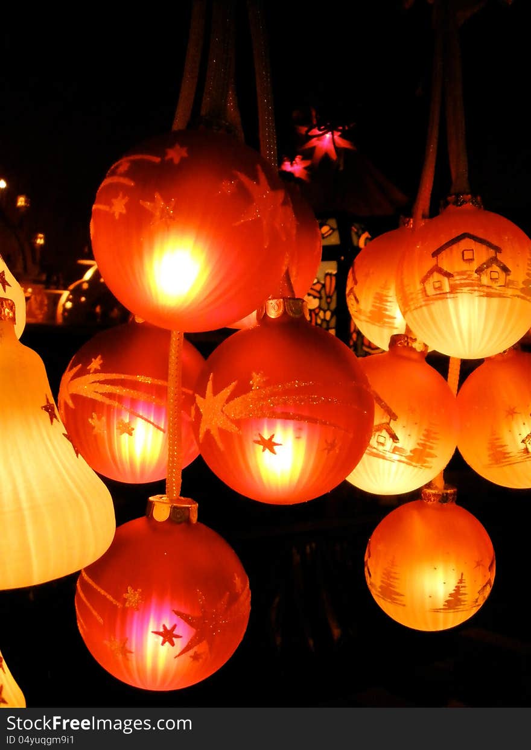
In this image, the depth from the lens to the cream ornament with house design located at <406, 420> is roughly 0.529 m.
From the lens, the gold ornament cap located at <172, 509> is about 0.464 m away.
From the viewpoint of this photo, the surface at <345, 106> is 0.691 m away.
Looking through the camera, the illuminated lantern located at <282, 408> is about 0.424 m away.
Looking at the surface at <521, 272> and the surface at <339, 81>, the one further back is the surface at <339, 81>.
